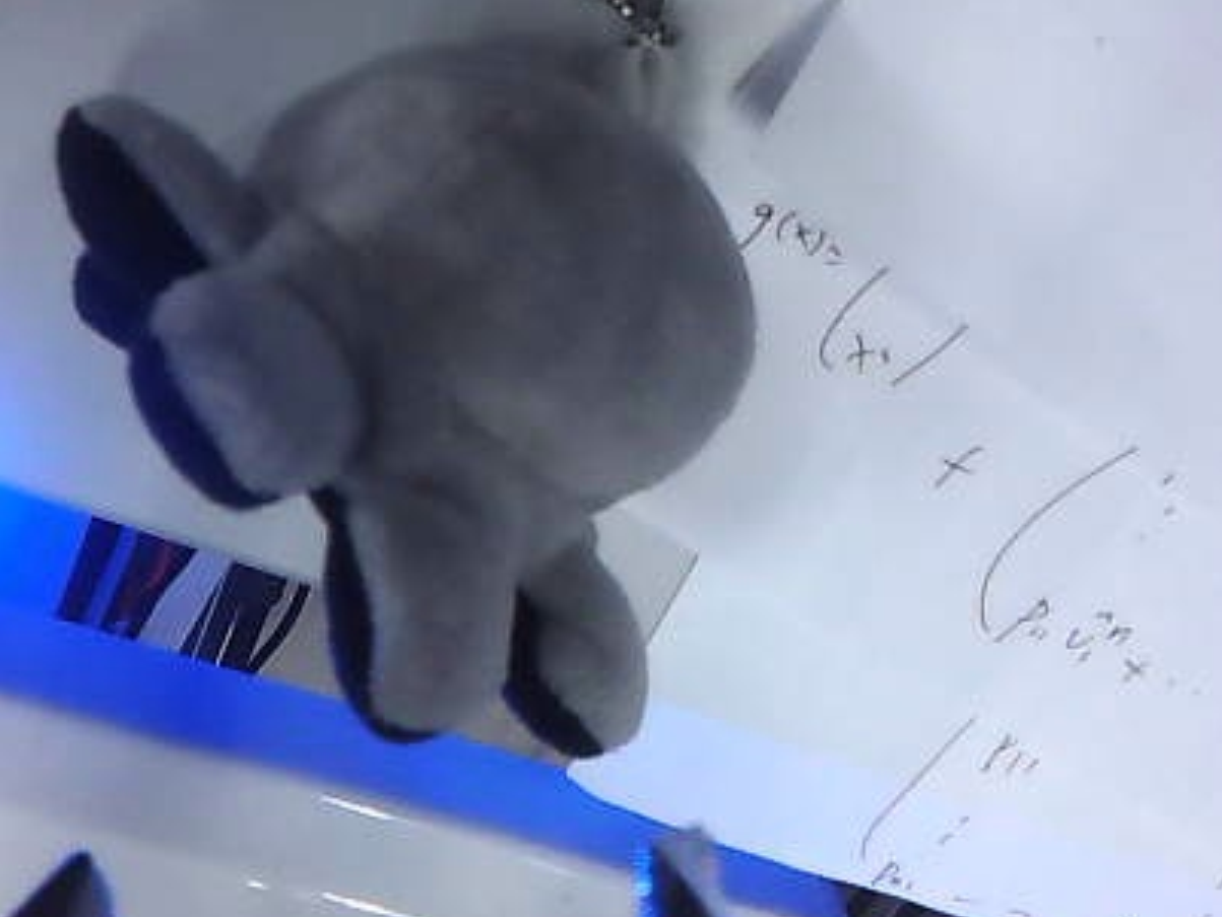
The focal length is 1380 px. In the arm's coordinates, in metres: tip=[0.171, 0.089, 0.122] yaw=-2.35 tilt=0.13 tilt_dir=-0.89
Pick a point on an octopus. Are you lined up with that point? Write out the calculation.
Octopus: pixel (467, 333)
Spot straight below the gripper: (393, 663)
Error right in the picture ≈ 0.006 m
Error up in the picture ≈ 0.020 m
Picture right, in the arm's axes = (cos(yaw), sin(yaw)) = (cos(-2.35), sin(-2.35)) = (-0.703, -0.711)
Picture up, in the arm's axes = (-sin(yaw), cos(yaw)) = (0.711, -0.703)
Move = error right * picture right + error up * picture up = 0.006 * (-0.703, -0.711) + 0.020 * (0.711, -0.703) = (0.010, -0.018) m
New position = tip + move = (0.171, 0.089) + (0.010, -0.018) = (0.181, 0.071) m
Distance to move = sqrt(0.010^2 + (-0.018)^2) = 0.021 m
Lined up (within 0.02 m)? 0.021 >= 0.02, so no
